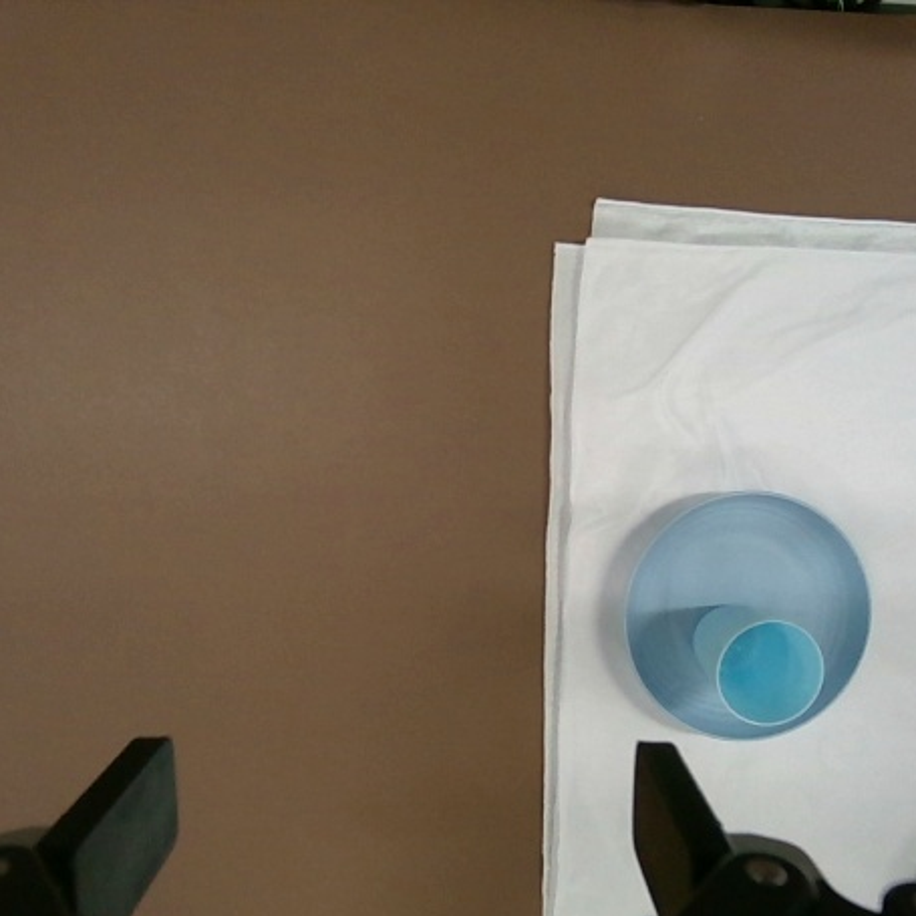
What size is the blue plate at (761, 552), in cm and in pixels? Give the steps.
Physical size ≈ 19.6 cm
Edges: (748, 494), (748, 737)
Size in the image = 737 − 494 = 243 px
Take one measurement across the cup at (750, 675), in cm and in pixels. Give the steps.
Physical size ≈ 7.7 cm
Edges: (735, 715), (773, 618)
Size in the image = √((773 − 735)² + (715 − 618)²) = 104 px
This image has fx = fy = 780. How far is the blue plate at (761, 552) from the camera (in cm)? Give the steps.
Distance = focal length × physical size / size in the image = 780 × 19.6 / 243 = 62.9 cm
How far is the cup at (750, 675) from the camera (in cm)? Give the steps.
Distance = focal length × physical size / size in the image = 780 × 7.7 / 104 = 57.8 cm
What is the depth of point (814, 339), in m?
0.621
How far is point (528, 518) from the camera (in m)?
0.623
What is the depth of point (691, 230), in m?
0.615
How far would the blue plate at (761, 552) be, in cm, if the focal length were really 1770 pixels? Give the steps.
Distance = focal length × physical size / size in the image = 1770 × 19.6 / 243 = 142.8 cm
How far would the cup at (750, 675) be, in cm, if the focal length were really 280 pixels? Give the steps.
Distance = focal length × physical size / size in the image = 280 × 7.7 / 104 = 20.7 cm
